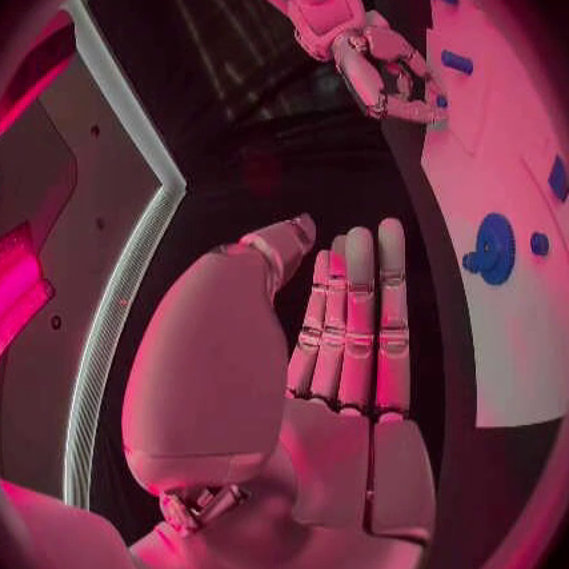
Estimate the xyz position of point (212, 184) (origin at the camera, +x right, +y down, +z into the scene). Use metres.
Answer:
(-0.553, -0.631, 1.249)

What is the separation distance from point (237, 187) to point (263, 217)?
0.360 metres

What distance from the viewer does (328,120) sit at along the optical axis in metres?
0.969

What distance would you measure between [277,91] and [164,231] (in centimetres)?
124.2

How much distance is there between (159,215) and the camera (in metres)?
1.248

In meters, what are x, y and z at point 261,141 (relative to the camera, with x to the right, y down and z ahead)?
(-0.155, -0.843, 1.161)

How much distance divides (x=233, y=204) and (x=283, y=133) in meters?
0.541

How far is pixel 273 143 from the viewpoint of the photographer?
44.47 inches

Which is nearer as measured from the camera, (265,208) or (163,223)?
(265,208)

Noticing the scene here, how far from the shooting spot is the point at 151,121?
97.2 cm

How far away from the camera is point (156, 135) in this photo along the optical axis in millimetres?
1034

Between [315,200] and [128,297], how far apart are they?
1.543 metres

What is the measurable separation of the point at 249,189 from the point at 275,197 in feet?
0.697

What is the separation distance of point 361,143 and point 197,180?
132.6 cm

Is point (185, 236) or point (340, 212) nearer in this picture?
point (340, 212)

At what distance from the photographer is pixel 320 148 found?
0.954m

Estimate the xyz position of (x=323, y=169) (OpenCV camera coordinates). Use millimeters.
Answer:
(214, -498, 893)

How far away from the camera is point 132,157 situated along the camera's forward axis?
3.127 ft

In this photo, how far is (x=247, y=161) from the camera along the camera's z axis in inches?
46.48

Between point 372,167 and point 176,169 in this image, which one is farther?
point 176,169

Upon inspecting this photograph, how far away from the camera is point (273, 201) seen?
931 mm
